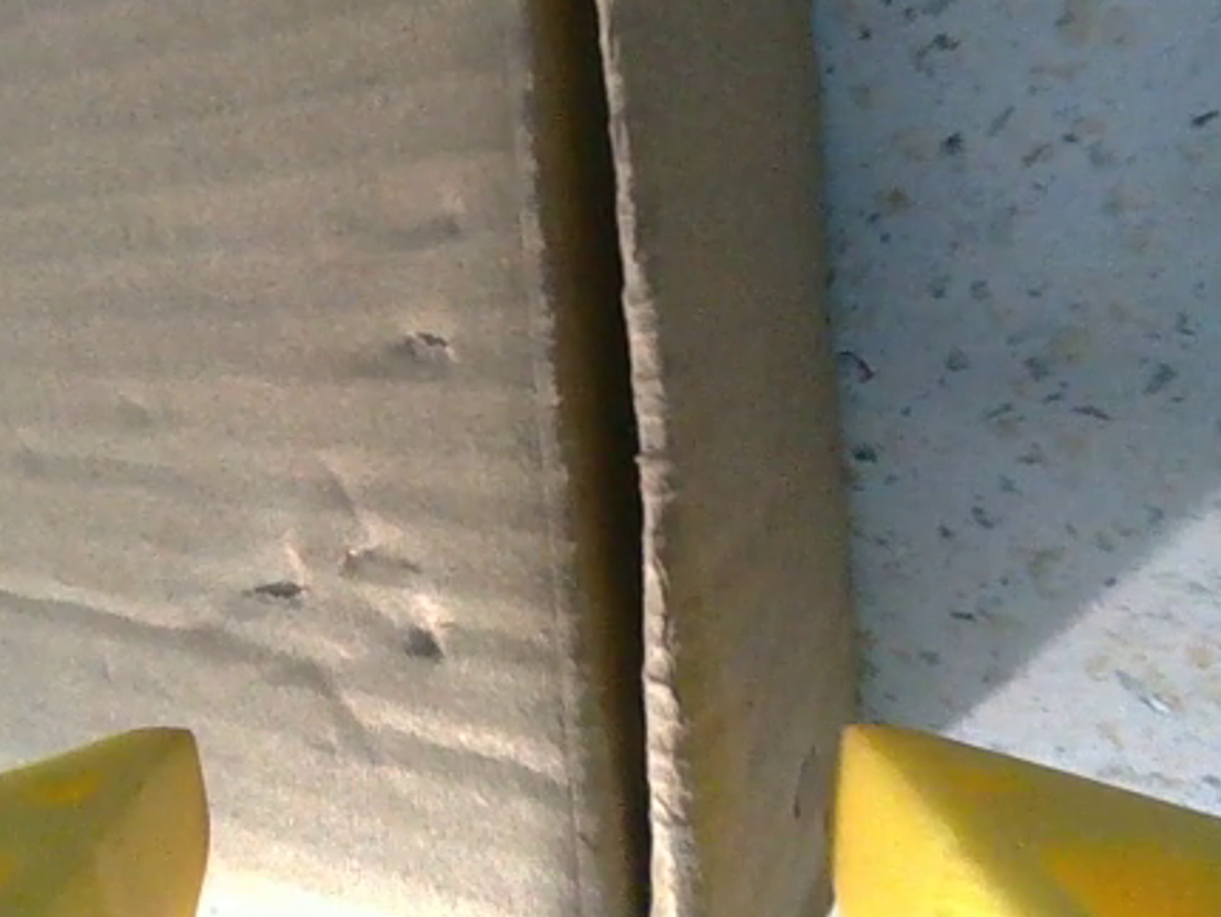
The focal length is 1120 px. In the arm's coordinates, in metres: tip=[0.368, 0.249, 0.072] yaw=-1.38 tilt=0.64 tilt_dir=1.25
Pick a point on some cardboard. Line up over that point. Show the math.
Cardboard: pixel (205, 183)
Spot straight below the gripper: (604, 711)
Offset right in the image ≈ -0.055 m
Offset up in the image ≈ 0.050 m
Image right, in the arm's axes = (cos(yaw), sin(yaw)) = (cos(-1.38), sin(-1.38)) = (0.190, -0.982)
Image up, in the arm's axes = (-sin(yaw), cos(yaw)) = (0.982, 0.190)
Move = offset right · image right + offset up · image up = -0.055 · (0.190, -0.982) + 0.050 · (0.982, 0.190) = (0.039, 0.064) m
Target = tip + move = (0.368, 0.249) + (0.039, 0.064) = (0.407, 0.313) m
Distance to move = √(0.039² + 0.064²) = 0.075 m
Lined up to begin with (within 0.02 m)? 0.075 ≥ 0.02, so no
